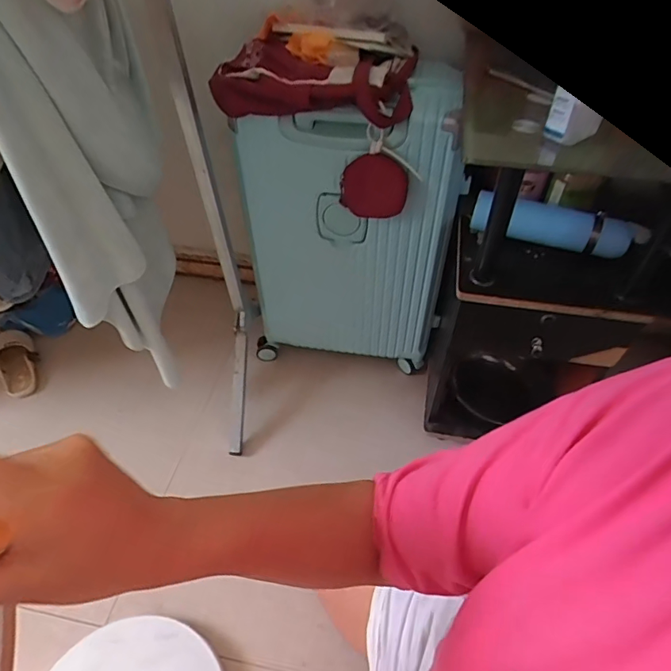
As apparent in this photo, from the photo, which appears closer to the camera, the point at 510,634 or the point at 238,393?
the point at 510,634

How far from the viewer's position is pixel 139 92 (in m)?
0.831

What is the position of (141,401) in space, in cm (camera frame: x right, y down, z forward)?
(-43.3, 14.8, 106.5)

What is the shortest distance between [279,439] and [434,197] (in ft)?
2.105

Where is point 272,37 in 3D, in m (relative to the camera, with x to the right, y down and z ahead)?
(-0.113, -0.532, 0.852)

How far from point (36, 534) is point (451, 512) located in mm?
237

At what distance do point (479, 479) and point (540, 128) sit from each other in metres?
0.473

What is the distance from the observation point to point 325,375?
1.204m

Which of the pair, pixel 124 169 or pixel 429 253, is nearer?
pixel 124 169

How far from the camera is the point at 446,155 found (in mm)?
807

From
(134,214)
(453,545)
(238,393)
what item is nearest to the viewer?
(453,545)

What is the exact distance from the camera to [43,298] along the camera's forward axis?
1.346 m

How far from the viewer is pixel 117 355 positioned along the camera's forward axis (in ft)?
3.699

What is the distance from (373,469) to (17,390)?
35.76 inches

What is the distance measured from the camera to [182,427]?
3.536 ft

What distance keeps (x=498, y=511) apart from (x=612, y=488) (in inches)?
3.04

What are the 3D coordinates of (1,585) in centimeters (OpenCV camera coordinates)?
(-14.5, 10.9, 20.7)

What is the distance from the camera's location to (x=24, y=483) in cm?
20.0

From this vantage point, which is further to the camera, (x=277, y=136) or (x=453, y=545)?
(x=277, y=136)

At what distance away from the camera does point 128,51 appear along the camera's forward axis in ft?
2.524

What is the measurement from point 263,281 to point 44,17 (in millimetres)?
606

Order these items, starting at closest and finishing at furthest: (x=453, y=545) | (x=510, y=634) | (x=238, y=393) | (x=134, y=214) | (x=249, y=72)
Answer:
1. (x=510, y=634)
2. (x=453, y=545)
3. (x=249, y=72)
4. (x=134, y=214)
5. (x=238, y=393)

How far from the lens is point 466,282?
751 millimetres
